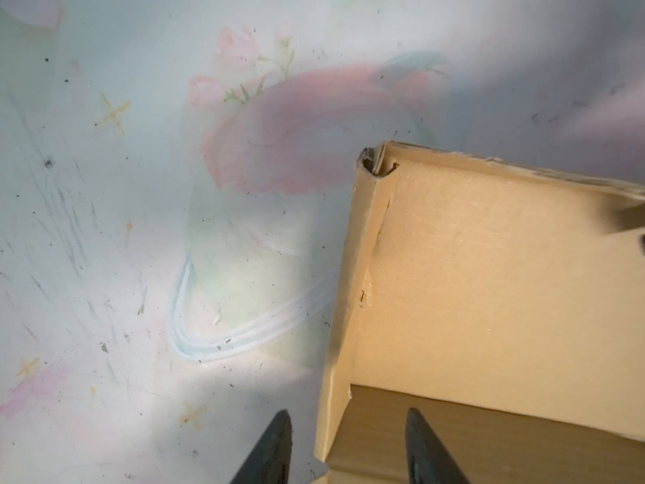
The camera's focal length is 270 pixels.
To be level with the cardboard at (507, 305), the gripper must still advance 8 cm.
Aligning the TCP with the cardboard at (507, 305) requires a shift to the right.
